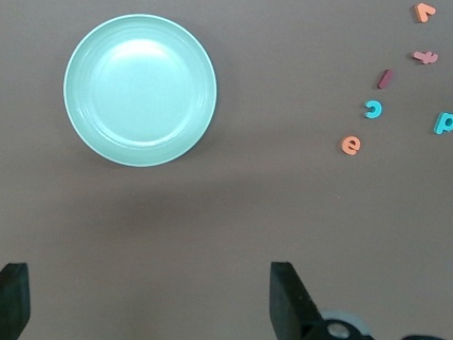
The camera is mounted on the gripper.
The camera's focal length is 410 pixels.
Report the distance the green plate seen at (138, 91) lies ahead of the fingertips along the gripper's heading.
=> Roughly 39.1 centimeters ahead of the tips.
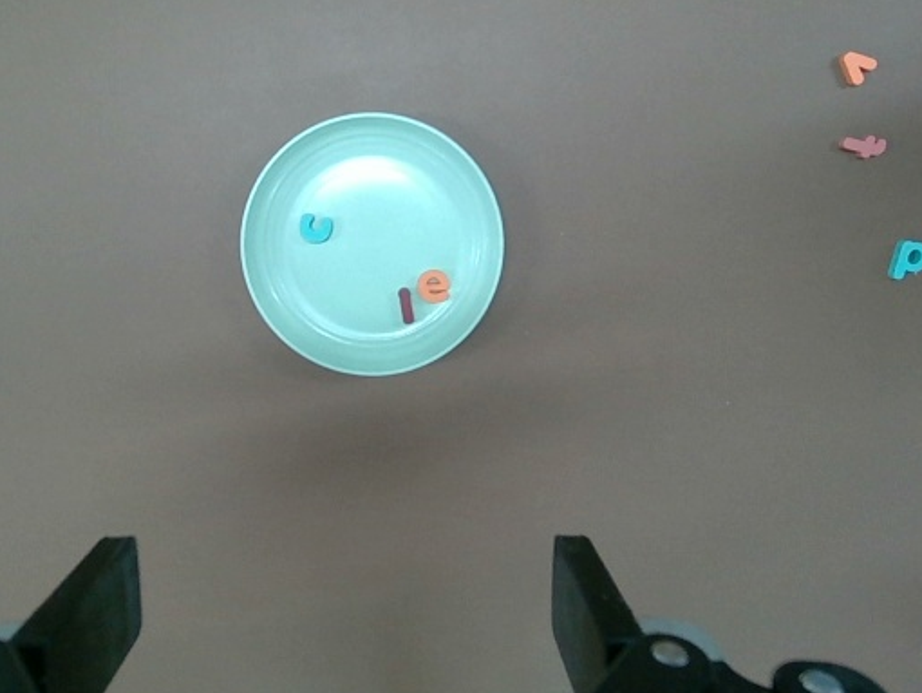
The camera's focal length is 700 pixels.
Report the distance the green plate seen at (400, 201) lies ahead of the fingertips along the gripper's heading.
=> Roughly 38.5 centimeters ahead of the tips.
